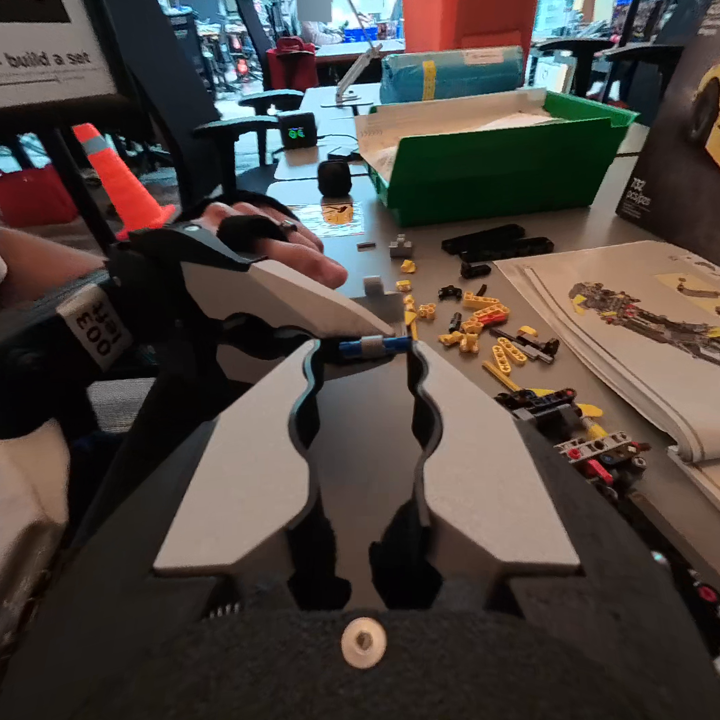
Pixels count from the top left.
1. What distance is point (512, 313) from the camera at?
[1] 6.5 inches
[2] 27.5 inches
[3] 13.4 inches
3
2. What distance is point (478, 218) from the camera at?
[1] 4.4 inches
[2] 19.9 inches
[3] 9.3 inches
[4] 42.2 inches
2
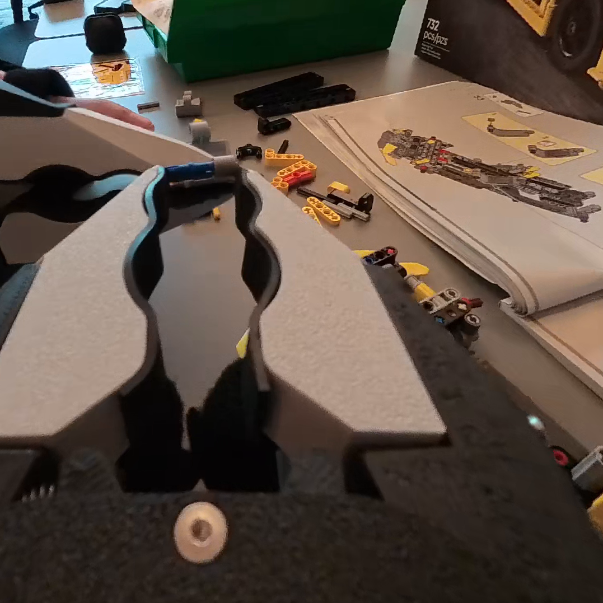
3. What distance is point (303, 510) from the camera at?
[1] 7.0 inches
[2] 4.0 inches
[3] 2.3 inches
3
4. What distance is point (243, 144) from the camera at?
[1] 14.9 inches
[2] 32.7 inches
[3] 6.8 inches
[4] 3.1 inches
1
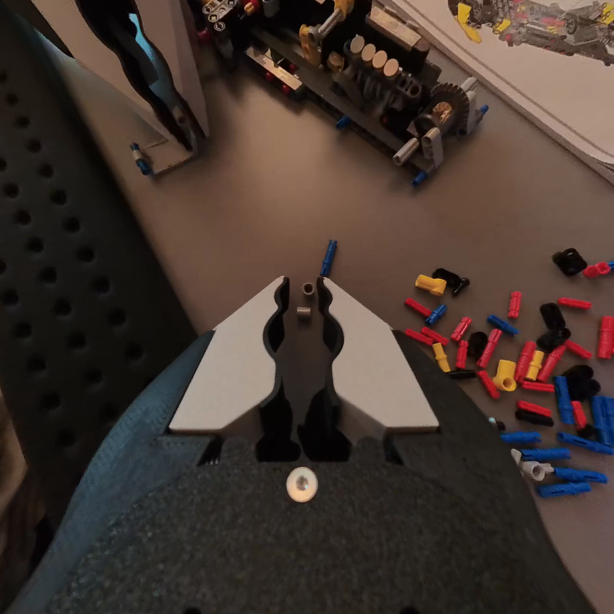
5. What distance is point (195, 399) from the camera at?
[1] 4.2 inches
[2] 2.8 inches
2
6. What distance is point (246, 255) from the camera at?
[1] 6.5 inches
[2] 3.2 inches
1
